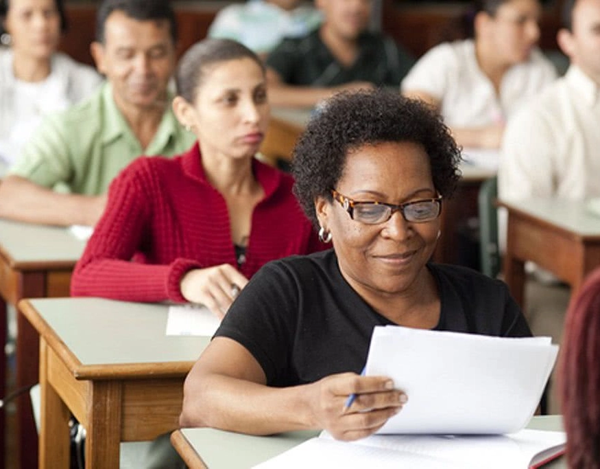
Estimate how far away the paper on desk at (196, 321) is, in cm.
338.1
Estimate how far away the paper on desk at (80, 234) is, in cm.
451.7
